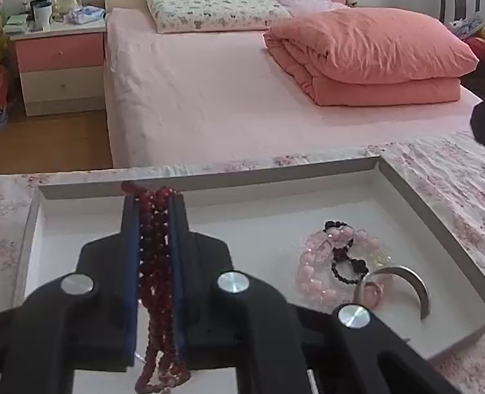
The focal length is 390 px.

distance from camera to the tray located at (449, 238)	30.2 cm.
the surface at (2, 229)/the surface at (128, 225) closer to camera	The surface at (128, 225).
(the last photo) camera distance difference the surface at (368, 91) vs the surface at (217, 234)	87.5 cm.
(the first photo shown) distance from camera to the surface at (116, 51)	144.4 cm.
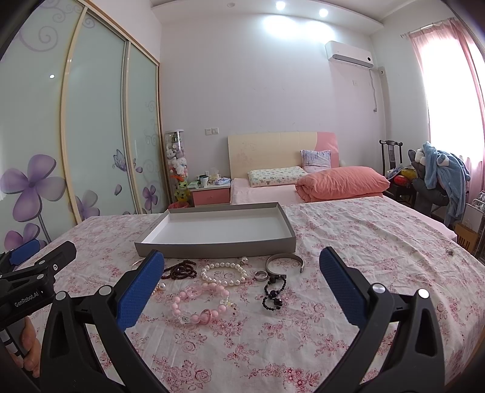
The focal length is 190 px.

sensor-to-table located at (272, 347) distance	15.3 cm.
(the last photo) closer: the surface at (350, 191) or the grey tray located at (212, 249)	The grey tray located at (212, 249).
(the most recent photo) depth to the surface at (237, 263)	32.0 cm.
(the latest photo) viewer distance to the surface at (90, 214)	95.6 cm.
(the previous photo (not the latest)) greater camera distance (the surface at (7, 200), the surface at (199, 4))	The surface at (199, 4).
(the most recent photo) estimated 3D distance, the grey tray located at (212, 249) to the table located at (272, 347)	20.9 cm.
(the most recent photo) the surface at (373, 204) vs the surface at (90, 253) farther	The surface at (373, 204).
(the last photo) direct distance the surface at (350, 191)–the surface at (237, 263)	117.0 cm.
